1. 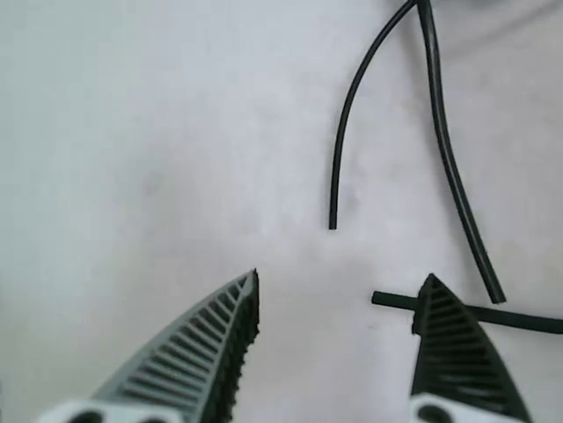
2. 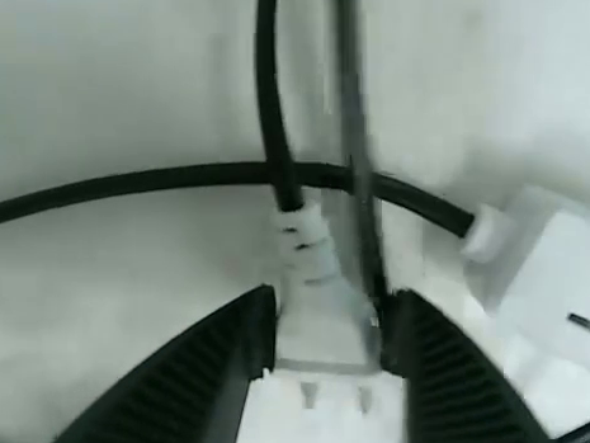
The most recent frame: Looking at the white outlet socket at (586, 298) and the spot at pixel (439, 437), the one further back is the white outlet socket at (586, 298).
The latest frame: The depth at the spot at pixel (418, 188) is 6 inches.
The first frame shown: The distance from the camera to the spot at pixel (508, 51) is 5 inches.
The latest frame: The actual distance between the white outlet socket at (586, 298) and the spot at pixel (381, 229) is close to 2 inches.
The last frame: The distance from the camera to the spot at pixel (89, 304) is 6 inches.
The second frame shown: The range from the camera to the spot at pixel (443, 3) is 5 inches.
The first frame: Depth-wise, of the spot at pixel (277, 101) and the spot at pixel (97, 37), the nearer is the spot at pixel (277, 101).
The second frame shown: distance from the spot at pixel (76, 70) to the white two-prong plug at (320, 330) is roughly 3 inches
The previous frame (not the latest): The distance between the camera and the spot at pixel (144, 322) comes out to 6 inches.
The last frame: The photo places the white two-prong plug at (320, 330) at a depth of 5 inches.
